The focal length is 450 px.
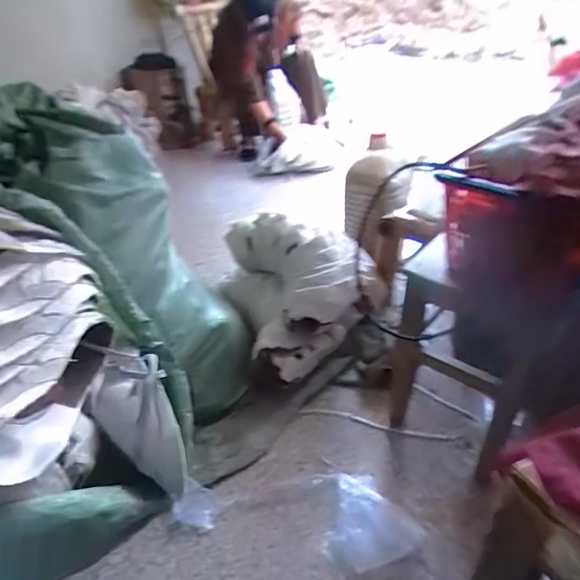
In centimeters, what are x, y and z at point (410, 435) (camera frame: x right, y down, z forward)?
(25.4, 30.6, 95.4)

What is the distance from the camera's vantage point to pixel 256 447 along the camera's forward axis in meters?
0.964

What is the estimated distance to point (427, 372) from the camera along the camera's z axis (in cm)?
102.0

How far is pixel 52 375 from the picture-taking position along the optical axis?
415 mm

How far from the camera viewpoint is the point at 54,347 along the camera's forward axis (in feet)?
1.431

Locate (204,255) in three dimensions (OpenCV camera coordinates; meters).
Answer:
(-0.306, -0.123, 1.611)

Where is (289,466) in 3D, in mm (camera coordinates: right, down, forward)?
(-1, 361, 925)

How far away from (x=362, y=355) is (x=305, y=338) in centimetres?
19.4

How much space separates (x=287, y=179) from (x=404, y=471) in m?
1.692

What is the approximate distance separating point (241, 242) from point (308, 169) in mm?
1224

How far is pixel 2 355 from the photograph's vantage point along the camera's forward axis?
1.322ft

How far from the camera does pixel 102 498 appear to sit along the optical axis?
462mm

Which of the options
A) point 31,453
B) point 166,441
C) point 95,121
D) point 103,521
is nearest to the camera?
point 31,453

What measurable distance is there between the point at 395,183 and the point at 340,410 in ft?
2.193

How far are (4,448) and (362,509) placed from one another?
615mm

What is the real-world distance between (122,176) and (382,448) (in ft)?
2.480

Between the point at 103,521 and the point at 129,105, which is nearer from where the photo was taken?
the point at 103,521

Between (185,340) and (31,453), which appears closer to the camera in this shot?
(31,453)

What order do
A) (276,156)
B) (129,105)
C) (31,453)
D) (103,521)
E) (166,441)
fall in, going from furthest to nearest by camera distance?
(129,105)
(276,156)
(166,441)
(103,521)
(31,453)

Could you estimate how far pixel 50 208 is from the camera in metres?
0.552

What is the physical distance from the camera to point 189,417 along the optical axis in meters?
0.624

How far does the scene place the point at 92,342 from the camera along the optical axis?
0.551 m
